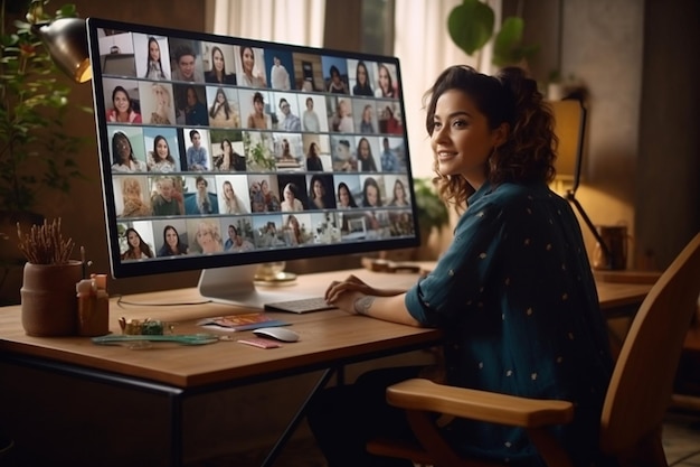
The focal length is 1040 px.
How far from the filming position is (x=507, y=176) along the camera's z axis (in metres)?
2.32

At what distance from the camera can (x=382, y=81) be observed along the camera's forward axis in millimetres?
2949

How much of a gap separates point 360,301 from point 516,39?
2480 mm

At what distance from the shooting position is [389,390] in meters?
1.98

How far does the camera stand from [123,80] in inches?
89.3

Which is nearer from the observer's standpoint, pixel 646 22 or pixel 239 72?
pixel 239 72

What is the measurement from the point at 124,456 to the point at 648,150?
9.43 feet

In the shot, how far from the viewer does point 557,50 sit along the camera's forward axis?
5008 millimetres

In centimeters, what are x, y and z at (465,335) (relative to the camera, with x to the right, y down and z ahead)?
(25, 22, 224)

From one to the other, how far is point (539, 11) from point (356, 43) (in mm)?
1373

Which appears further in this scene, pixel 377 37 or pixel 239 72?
pixel 377 37

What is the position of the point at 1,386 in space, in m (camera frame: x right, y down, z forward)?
(-0.99, 0.44, 2.96)

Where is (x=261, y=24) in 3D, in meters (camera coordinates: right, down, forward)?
(-0.31, -0.74, 3.68)

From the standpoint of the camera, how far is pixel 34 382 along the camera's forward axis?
3.02 metres

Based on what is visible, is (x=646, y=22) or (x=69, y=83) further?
(x=646, y=22)

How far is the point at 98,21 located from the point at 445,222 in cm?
235

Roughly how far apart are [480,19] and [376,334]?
252 cm

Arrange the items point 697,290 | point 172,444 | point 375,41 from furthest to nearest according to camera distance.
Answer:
1. point 375,41
2. point 697,290
3. point 172,444

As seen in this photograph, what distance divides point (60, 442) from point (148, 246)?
1.09m

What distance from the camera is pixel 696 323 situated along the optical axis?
13.5 ft

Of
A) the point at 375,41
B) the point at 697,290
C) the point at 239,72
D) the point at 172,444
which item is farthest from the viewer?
the point at 375,41

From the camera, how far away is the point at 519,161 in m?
2.32

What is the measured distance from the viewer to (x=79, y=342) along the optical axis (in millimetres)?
2035
